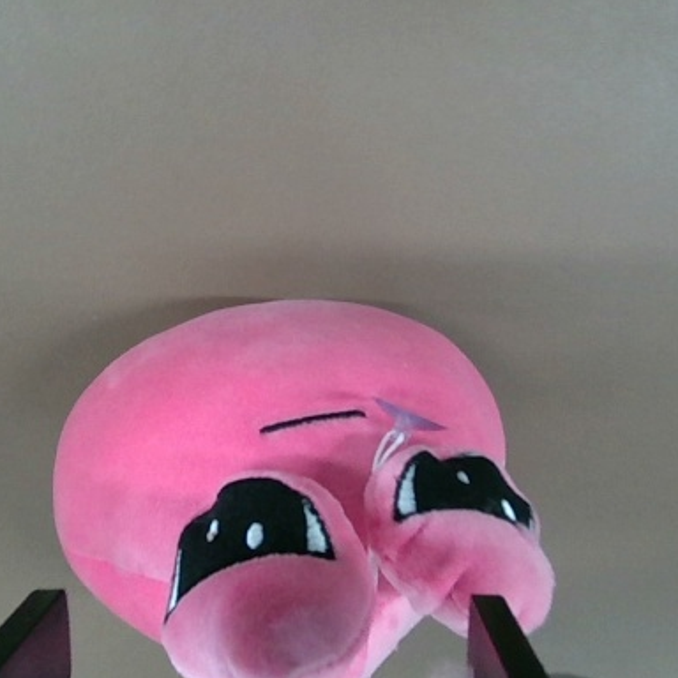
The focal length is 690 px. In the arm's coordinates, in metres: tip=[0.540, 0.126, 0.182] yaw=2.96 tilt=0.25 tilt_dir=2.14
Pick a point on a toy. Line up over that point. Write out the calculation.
Toy: at (285, 488)
Spot straight below the gripper: (277, 611)
Offset right in the image ≈ 0.005 m
Offset up in the image ≈ 0.020 m
Image right, in the arm's axes = (cos(yaw), sin(yaw)) = (cos(2.96), sin(2.96)) = (-0.984, 0.181)
Image up, in the arm's axes = (-sin(yaw), cos(yaw)) = (-0.181, -0.984)
Move = offset right × image right + offset up × image up = 0.005 × (-0.984, 0.181) + 0.020 × (-0.181, -0.984) = (-0.009, -0.019) m
Goal = tip + move = (0.540, 0.126) + (-0.009, -0.019) = (0.531, 0.107) m
Distance to move = √((-0.009)² + (-0.019)²) = 0.021 m
Lined up already (within 0.02 m)? 0.021 ≥ 0.02, so no
